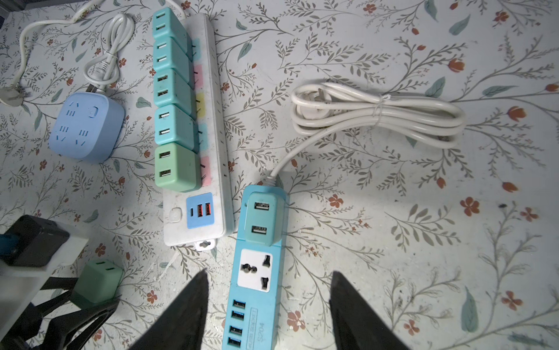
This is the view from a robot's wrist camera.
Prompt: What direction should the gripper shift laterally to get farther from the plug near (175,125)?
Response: Right.

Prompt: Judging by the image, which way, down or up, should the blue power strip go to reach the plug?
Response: Up.

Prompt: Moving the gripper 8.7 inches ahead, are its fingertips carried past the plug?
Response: Yes.

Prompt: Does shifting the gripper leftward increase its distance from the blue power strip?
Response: No.

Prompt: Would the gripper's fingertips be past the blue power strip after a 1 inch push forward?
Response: No.

